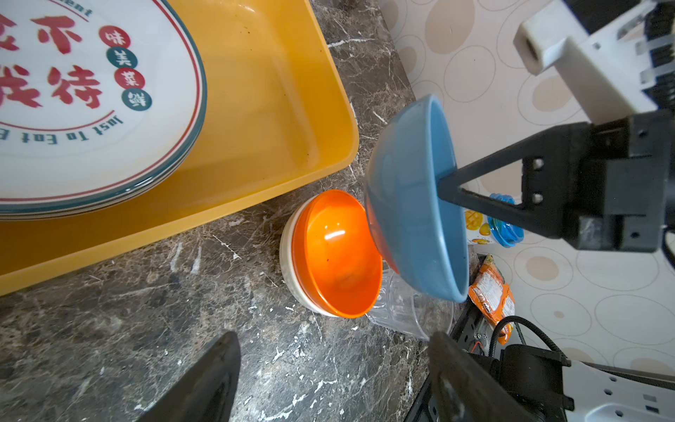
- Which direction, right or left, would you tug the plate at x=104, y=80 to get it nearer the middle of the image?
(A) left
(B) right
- (B)
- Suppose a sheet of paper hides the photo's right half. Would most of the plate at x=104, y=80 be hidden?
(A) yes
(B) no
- (B)
